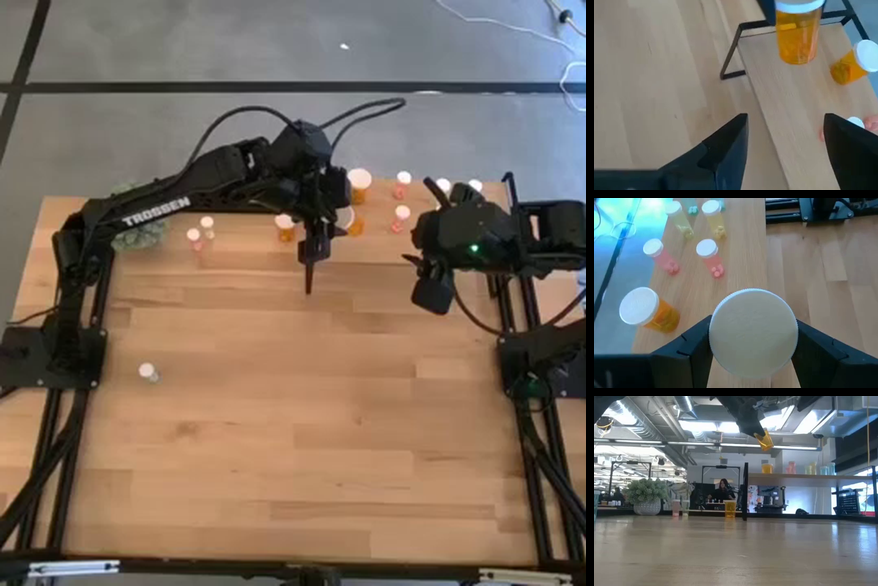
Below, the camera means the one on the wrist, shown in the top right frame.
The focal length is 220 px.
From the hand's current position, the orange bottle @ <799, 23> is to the right.
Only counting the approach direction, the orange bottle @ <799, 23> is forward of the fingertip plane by 10.2 centimeters.
